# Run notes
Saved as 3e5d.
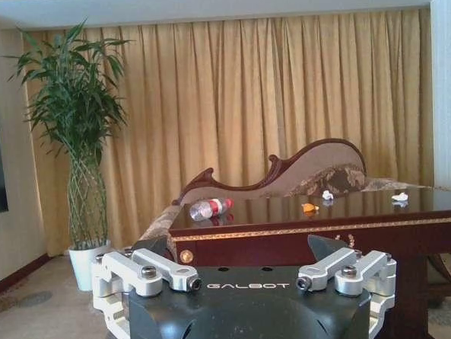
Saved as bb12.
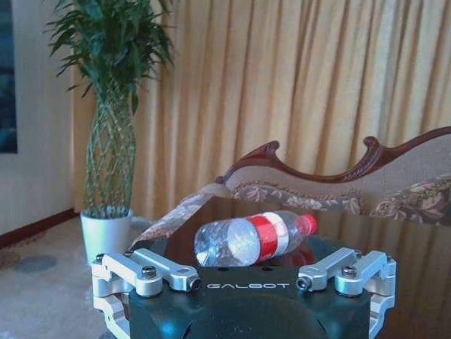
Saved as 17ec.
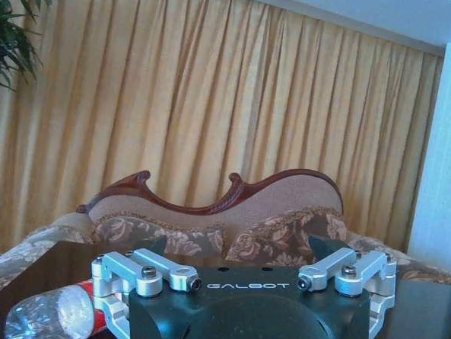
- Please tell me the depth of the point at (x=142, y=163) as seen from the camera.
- It's roughly 2.31 meters from the lens.
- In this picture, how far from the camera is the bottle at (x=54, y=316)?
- Approximately 0.30 meters.
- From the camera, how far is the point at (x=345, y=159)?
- 2.67 meters or so.
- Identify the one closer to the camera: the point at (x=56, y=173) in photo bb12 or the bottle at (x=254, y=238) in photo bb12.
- The bottle at (x=254, y=238) in photo bb12, by the look of it.
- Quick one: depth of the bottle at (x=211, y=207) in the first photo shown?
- Somewhere near 1.10 meters.
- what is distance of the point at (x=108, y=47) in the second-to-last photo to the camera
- Roughly 1.70 meters.
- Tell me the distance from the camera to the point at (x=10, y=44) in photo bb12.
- Approximately 1.73 meters.
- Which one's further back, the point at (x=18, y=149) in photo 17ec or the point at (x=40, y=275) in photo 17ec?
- The point at (x=18, y=149) in photo 17ec, I'd say.
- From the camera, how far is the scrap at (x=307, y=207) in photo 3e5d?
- That's 1.12 meters.
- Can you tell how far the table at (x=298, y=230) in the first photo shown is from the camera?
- 1.01 meters from the camera.
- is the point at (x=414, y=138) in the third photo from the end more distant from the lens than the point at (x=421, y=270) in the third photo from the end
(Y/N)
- Y
